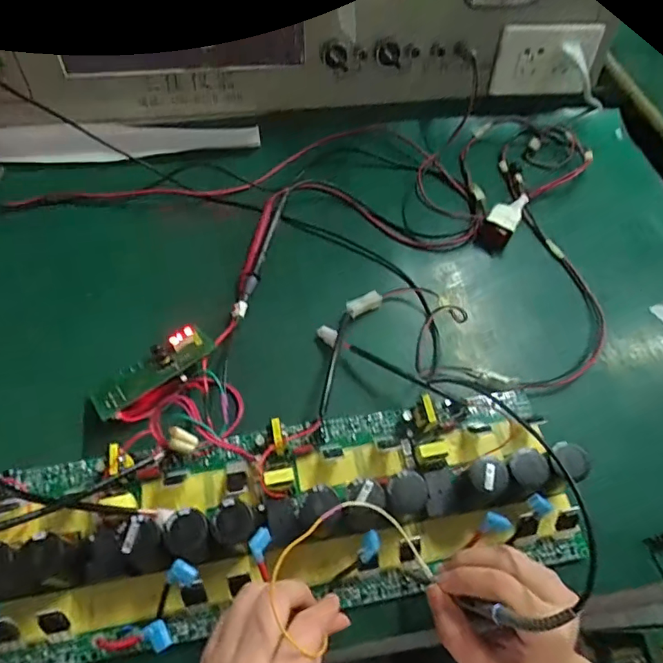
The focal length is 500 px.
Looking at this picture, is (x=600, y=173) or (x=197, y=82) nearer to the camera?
(x=197, y=82)

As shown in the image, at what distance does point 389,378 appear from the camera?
16.97 inches

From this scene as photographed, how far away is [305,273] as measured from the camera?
478 mm

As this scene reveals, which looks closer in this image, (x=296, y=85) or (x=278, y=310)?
(x=278, y=310)

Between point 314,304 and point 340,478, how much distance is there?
6.29 inches

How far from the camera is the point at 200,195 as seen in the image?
556 mm

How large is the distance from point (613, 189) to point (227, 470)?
533 mm

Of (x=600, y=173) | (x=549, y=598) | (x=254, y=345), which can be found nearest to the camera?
(x=549, y=598)

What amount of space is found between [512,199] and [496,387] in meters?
0.226

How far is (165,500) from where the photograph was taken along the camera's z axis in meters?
0.388

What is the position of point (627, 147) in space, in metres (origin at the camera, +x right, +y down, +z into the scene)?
(0.339, -0.211, 0.571)

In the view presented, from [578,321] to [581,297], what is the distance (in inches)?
1.10

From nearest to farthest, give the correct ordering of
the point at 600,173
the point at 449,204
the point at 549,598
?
the point at 549,598, the point at 449,204, the point at 600,173

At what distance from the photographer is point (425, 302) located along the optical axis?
0.475 meters

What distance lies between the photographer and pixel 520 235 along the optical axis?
19.92 inches

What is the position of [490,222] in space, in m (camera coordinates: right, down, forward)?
(0.162, -0.111, 0.509)

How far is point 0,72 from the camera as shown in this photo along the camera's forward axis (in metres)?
0.503

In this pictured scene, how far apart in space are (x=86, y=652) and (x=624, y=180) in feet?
2.227

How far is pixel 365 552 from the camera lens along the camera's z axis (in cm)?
33.3

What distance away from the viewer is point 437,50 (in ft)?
1.786

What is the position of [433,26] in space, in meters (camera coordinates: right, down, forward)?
(0.108, -0.325, 0.530)

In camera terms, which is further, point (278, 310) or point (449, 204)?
point (449, 204)

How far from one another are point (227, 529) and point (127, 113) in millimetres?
465
